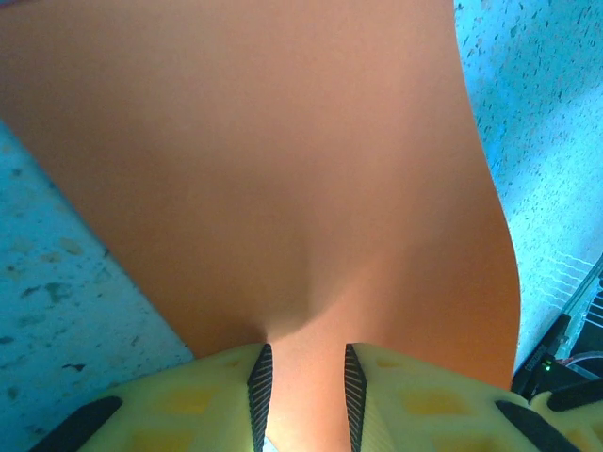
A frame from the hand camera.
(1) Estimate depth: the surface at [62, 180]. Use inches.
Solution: 2.0
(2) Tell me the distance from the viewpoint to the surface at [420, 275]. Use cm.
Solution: 13.1
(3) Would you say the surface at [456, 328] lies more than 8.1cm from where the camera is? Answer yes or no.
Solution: Yes
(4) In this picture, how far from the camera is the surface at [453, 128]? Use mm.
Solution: 113
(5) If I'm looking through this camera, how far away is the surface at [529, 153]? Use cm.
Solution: 17.3
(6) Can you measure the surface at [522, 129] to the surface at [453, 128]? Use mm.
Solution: 65
